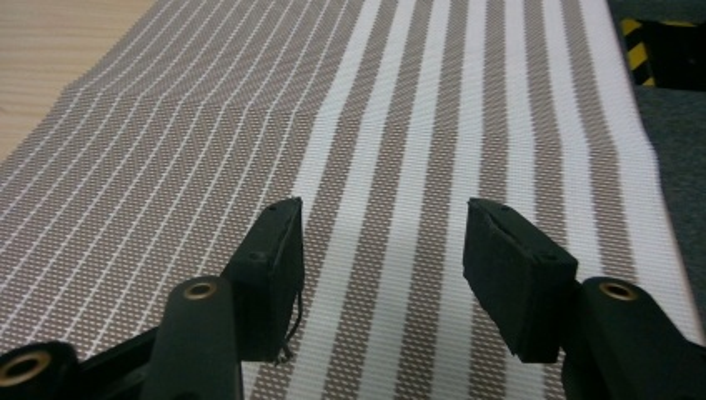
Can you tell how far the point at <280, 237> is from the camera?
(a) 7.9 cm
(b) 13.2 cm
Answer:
a
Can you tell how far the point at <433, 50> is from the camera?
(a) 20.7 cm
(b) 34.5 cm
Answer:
a
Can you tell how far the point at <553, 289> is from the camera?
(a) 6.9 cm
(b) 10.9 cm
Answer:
a
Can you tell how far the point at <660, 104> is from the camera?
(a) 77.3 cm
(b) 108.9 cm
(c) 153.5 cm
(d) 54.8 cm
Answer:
b
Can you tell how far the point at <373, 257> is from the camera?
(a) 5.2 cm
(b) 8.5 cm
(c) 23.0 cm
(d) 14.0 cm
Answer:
d
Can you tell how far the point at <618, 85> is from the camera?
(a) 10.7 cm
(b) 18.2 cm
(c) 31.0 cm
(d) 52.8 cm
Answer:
b
